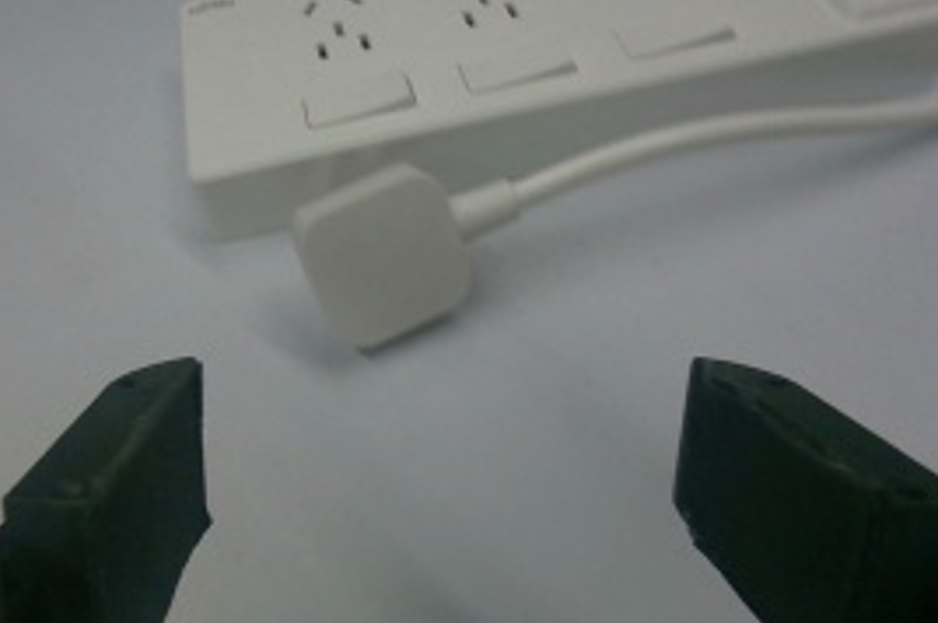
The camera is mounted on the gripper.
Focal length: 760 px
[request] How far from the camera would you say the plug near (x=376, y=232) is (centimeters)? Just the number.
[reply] 17.1
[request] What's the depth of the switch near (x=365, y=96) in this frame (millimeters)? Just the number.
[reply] 207
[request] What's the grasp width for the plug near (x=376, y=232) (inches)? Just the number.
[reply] 1.4
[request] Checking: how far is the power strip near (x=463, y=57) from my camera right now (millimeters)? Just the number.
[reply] 212
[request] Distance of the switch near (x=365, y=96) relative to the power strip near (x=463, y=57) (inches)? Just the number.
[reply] 1.2
